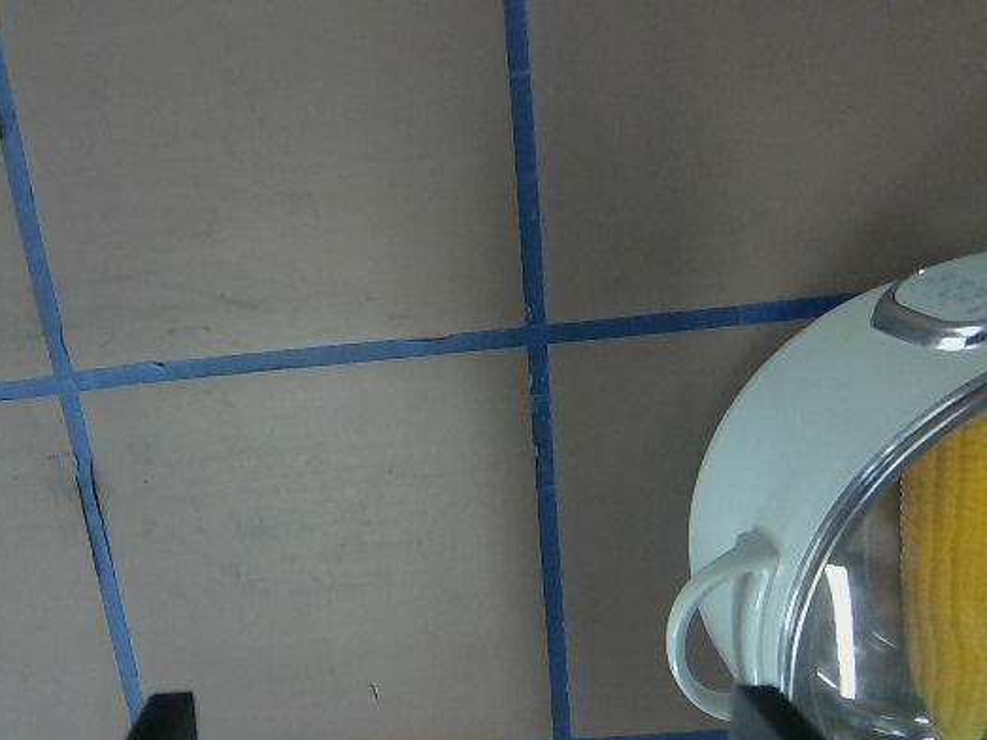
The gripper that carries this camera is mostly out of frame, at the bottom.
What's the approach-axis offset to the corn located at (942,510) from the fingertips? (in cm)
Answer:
About 19.0 centimeters, forward only.
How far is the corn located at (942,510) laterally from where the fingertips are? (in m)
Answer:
Roughly 0.211 meters right for the corn located at (942,510).
